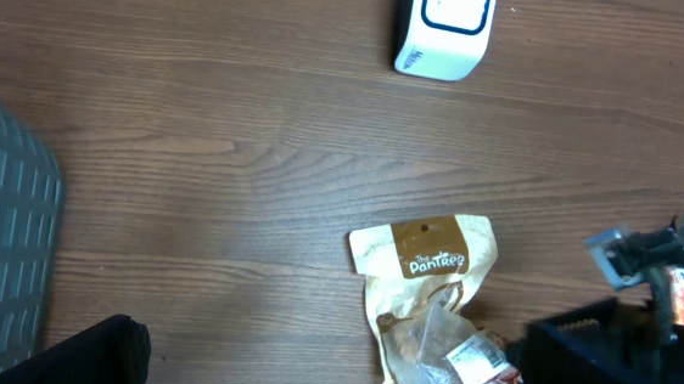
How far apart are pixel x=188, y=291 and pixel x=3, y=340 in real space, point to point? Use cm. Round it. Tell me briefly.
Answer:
The estimated distance from pixel x=3, y=340 to pixel x=188, y=291 is 14 cm.
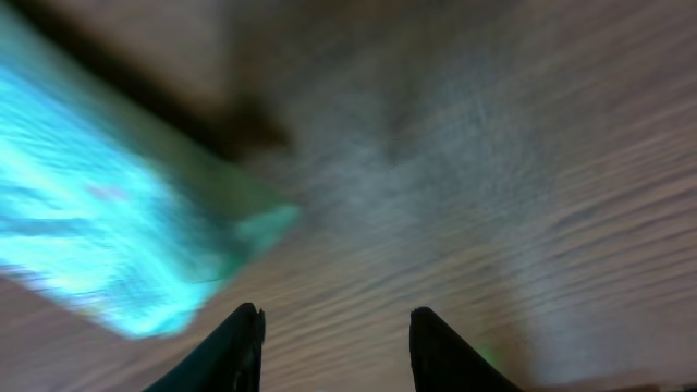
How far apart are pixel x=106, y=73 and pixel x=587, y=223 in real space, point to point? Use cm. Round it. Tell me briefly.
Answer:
The estimated distance from pixel x=587, y=223 to pixel x=106, y=73 is 16 cm.
